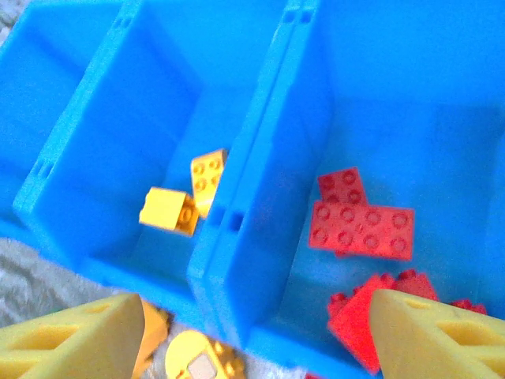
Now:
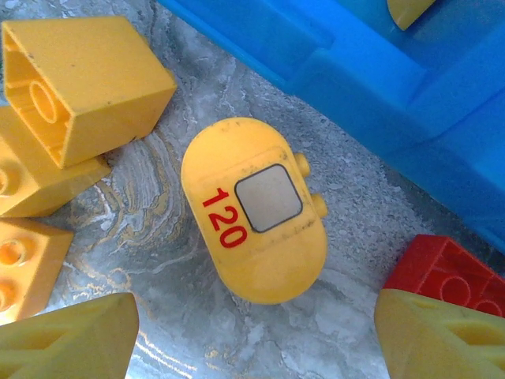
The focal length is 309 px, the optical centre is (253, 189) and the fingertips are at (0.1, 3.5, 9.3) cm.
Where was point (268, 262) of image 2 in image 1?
out of view
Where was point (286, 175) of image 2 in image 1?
[207, 358]
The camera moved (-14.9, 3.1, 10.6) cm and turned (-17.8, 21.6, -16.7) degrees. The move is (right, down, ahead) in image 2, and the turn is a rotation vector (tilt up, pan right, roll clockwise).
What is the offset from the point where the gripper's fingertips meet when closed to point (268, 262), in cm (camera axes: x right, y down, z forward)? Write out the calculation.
Match in image 1: out of view, so can't triangulate
Estimated depth ~ 10.0 cm
Right of the camera = (x - centre x) * depth / focal length = (268 - 253) * 10.0 / 309 = 0.5 cm
Down from the camera = (y - centre y) * depth / focal length = (262 - 189) * 10.0 / 309 = 2.4 cm
Offset = (right, down, depth) - fingertips = (0.5, 2.4, 10.0) - (0.1, 3.5, 9.3) = (0.4, -1.1, 0.7) cm
Between the fingers? maybe
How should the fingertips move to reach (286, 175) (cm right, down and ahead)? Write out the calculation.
Match in image 1: (207, 358)
Lens distortion: small
Without the rotation = (207, 358) rotated by (17.8, -21.6, 16.7) degrees = (50, 227)
Shift in x = 50 - 286 = -236 px
Pixels from centre = 50 - 253 = -203 px
Depth = (focal length * move right - pixels from centre * move ahead) / shift = (309 * (-14.9) - (-203) * 10.6) / (-236) = (-4604.1 - (-2151.8)) / (-236) = -2452.3 / (-236) = 10.4 cm
Right of the camera = (x - centre x) * depth / focal length = (286 - 253) * 10.4 / 309 = 1.1 cm
Down from the camera = (y - centre y) * depth / focal length = (175 - 189) * 10.4 / 309 = -0.5 cm
Offset = (right, down, depth) - fingertips = (1.1, -0.5, 10.4) - (0.1, 3.5, 9.3) = (1.0, -4.0, 1.1) cm
Between the fingers? no
